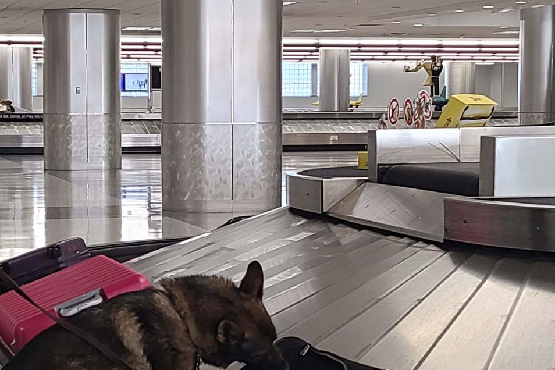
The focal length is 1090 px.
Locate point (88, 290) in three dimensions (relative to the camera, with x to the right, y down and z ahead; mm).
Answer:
(-802, 447, 4594)

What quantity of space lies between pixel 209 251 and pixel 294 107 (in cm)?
5556

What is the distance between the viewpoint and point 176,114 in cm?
1620

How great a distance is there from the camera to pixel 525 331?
12.7 feet

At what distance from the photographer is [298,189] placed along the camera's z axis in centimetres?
645

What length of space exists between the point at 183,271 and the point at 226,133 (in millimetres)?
10743

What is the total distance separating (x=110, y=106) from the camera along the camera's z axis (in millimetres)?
23692

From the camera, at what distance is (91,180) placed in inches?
810

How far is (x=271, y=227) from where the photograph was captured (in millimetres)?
6337

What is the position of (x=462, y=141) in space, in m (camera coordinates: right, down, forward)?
(1.15, -0.27, 7.01)

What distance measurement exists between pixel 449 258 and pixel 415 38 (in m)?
38.8

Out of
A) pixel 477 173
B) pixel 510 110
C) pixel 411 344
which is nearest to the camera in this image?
pixel 411 344

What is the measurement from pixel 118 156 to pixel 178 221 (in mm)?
10913

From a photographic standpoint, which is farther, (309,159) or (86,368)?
(309,159)

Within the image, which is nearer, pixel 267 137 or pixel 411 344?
pixel 411 344

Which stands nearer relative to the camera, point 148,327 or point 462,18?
point 148,327

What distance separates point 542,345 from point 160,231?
9.02 meters

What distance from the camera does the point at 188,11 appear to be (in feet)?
52.3

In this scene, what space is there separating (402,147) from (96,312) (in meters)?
3.59

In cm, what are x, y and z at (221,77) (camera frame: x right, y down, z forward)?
(-82, -158, 1601)

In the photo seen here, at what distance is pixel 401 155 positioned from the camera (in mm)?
6289

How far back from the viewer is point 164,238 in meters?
8.10

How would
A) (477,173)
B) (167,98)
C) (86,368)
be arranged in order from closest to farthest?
1. (86,368)
2. (477,173)
3. (167,98)
